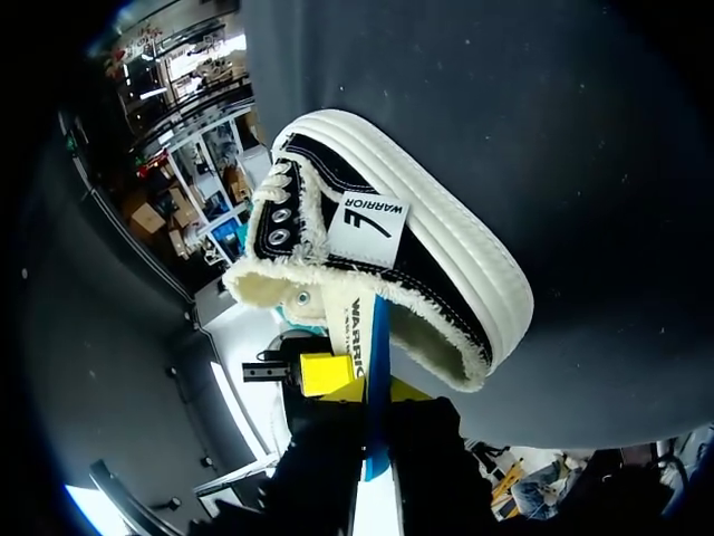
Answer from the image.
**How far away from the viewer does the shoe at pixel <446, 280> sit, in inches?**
3.5 in

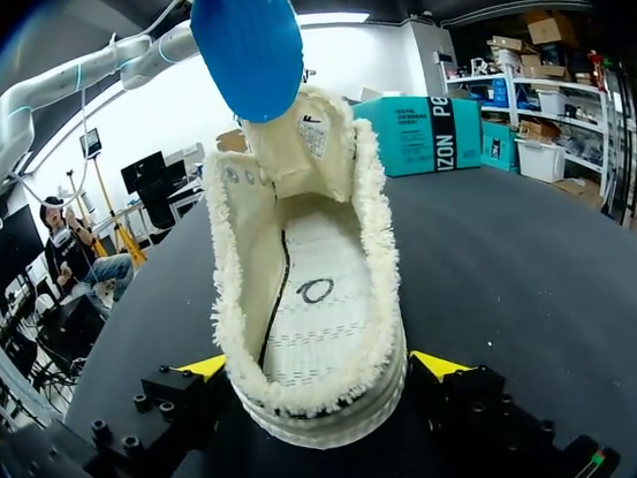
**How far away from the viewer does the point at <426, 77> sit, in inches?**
112.5 in

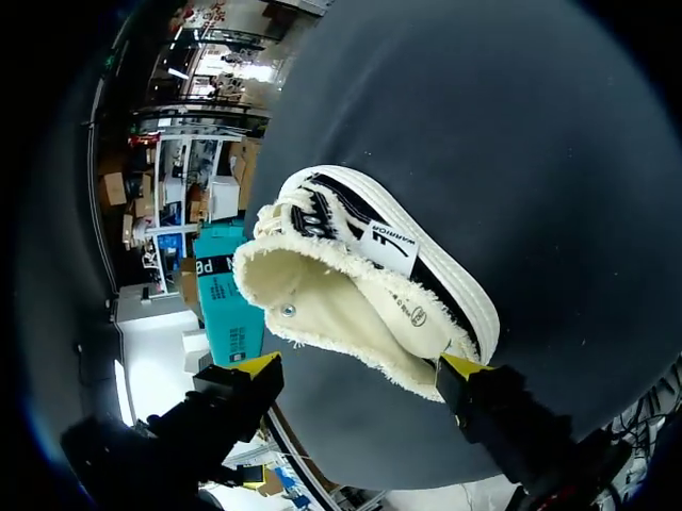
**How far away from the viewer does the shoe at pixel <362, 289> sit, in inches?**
6.9 in

